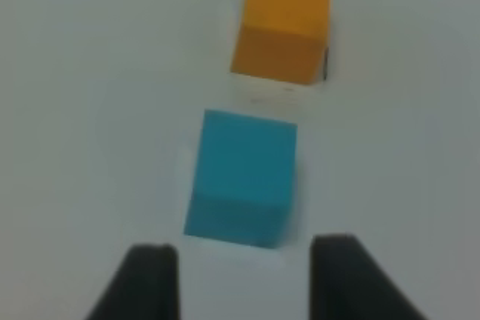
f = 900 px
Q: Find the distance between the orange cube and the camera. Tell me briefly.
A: The camera is 40.7 cm from the orange cube.
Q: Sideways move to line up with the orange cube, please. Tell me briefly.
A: It's 4.1 cm to the right.
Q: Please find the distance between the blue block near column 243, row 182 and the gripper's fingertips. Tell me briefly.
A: The blue block near column 243, row 182 is 24.1 cm away.
